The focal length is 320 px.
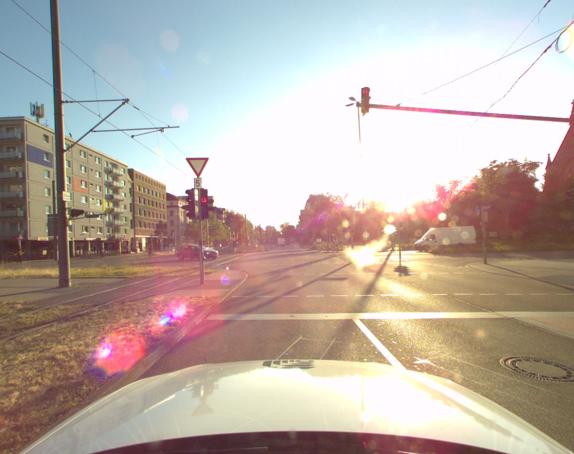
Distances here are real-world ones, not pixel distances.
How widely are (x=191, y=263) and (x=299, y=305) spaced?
1843 centimetres

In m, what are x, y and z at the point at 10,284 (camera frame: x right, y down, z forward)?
(-11.56, 2.36, 12.98)

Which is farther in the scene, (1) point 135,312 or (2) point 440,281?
(2) point 440,281

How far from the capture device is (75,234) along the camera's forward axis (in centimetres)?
5596

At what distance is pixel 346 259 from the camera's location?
24.3m

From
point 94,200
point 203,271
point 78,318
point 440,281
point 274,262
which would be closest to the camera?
point 78,318

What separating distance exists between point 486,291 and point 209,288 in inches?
334

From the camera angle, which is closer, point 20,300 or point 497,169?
point 20,300

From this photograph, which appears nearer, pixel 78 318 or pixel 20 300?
pixel 78 318

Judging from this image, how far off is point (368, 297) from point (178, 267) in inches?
594

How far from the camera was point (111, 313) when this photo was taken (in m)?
6.93

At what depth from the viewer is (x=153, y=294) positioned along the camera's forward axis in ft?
31.0

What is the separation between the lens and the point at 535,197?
180ft

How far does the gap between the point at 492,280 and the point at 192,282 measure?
37.5 ft

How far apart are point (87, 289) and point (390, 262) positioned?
1713 cm

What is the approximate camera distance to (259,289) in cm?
999

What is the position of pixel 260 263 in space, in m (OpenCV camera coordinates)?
(-1.92, 2.61, 22.50)

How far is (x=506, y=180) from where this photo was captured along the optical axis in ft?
142

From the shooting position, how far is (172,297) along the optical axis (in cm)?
885

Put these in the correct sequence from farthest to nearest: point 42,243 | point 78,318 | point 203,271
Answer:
1. point 42,243
2. point 203,271
3. point 78,318

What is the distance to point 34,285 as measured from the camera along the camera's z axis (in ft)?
41.4

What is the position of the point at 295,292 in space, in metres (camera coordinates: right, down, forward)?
(0.26, 1.94, 9.30)

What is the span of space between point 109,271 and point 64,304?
8.85 m
